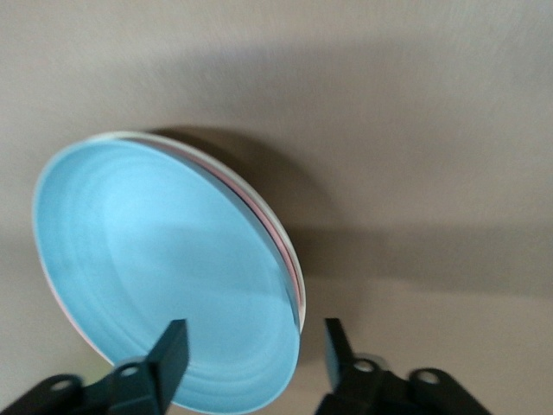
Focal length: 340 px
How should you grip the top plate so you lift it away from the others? Pinch only the top plate's rim between your fingers, then lift slowly so the ones beneath stay put.
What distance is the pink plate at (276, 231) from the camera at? 6.9 inches.
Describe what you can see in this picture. A stack of round plates, with a blue one on top and pink and off-white ones beneath, sits on a plain beige surface near two black gripper fingers.
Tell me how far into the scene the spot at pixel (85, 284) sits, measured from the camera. 9.3 inches.
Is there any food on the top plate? No, it's empty.
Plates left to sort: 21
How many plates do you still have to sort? I still have 21 plates to sort.
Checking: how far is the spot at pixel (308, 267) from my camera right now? 8.5 inches.
